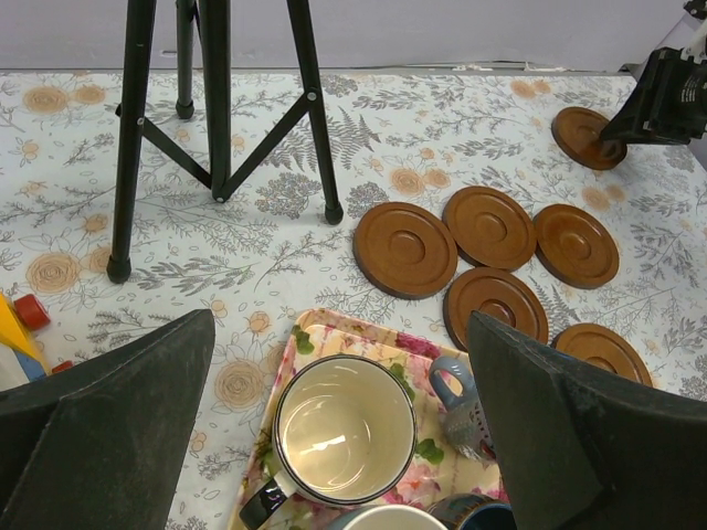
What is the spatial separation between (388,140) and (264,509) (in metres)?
0.414

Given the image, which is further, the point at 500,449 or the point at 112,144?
the point at 112,144

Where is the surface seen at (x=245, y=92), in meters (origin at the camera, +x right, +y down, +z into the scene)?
(-0.116, -0.207, 0.506)

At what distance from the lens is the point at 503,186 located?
1.739ft

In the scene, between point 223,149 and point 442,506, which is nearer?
point 442,506

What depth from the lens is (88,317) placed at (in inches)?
13.67

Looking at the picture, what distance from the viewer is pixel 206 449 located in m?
0.322

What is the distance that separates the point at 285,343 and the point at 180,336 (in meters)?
0.258

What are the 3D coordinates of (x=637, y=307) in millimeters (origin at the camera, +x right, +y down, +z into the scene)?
(333, 44, 488)

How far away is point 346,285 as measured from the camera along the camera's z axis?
41.6 cm

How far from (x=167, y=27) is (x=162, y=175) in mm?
190

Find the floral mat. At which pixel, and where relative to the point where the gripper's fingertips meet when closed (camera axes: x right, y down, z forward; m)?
(414, 345), offset (0.064, 0.050, 0.240)

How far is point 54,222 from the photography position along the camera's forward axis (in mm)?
378

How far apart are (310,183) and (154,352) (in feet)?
1.237

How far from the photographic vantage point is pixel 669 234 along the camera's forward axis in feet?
1.837

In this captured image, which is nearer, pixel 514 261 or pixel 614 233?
pixel 514 261

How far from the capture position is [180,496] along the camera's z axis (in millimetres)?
305

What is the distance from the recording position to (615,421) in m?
0.069

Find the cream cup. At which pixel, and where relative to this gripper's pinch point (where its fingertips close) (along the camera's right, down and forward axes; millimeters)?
[345,428], offset (2, 109, 193)
